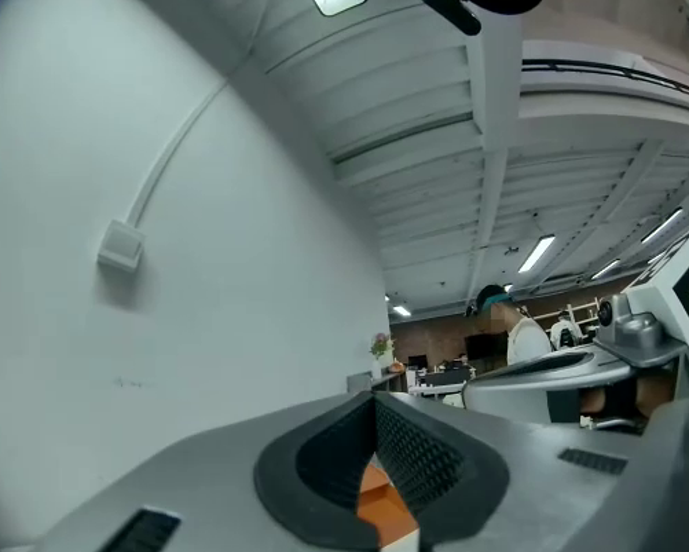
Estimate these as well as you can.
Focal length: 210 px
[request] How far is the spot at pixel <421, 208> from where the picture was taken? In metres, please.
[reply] 2.13 metres.
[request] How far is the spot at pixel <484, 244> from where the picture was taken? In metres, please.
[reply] 2.44 metres.
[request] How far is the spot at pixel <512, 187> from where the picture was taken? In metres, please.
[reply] 1.71 metres.
